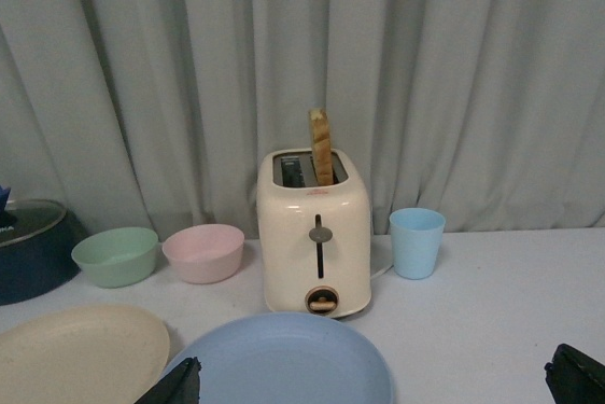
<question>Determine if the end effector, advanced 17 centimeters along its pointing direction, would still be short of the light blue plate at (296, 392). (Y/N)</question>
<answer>Y</answer>
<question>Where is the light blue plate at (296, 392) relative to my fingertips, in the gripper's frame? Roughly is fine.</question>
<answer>Measured from the fingertips in the gripper's own frame, the light blue plate at (296, 392) lies 3 centimeters to the left, 26 centimeters down and 23 centimeters forward.</answer>
